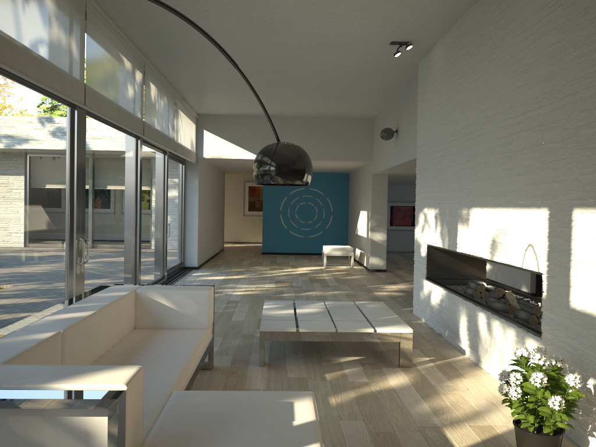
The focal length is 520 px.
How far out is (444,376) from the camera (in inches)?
154

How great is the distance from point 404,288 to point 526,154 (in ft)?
16.6

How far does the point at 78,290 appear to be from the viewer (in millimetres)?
4406

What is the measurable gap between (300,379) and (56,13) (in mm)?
3256

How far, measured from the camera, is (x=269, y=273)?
384 inches

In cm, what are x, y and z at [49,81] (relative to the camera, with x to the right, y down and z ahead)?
(-179, -97, 372)

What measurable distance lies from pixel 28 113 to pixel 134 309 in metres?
1.55

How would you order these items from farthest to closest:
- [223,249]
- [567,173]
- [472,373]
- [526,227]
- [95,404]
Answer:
1. [223,249]
2. [472,373]
3. [526,227]
4. [567,173]
5. [95,404]

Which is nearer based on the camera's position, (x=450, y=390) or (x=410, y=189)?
(x=450, y=390)

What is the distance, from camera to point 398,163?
7.97 metres

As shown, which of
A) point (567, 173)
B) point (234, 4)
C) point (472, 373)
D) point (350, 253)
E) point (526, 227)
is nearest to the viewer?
point (567, 173)

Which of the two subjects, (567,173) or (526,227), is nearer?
(567,173)

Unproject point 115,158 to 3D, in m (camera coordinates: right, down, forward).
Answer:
(-1.93, -0.62, 5.45)

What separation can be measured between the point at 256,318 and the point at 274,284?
102 inches

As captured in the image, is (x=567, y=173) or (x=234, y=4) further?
(x=234, y=4)

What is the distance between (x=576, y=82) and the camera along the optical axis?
113 inches

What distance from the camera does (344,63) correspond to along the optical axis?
250 inches

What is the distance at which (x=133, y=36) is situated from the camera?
216 inches

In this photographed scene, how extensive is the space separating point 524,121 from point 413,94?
12.4 feet

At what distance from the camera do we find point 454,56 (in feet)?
16.2

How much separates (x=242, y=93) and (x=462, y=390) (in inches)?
232

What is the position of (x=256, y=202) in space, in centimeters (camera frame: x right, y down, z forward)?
(-139, -49, 1745)

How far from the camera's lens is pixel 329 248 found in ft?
35.4
